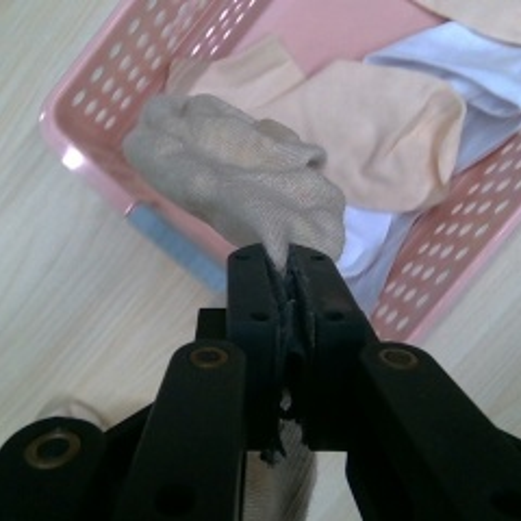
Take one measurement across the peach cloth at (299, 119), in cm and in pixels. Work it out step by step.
Actual size ≈ 17.7 cm
Edge pixels: (165, 88), (455, 155)
Size in pixels = √((455 - 165)² + (155 - 88)²) = 298 px
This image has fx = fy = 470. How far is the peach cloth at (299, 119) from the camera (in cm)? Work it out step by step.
Depth = focal length · actual size / size in pixels = 470 · 17.7 / 298 = 27.9 cm
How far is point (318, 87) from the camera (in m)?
0.281
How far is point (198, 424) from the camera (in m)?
0.059
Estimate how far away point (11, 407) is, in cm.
32.2
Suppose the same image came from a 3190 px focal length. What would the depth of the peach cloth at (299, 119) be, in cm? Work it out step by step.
Depth = focal length · actual size / size in pixels = 3190 · 17.7 / 298 = 189.5 cm
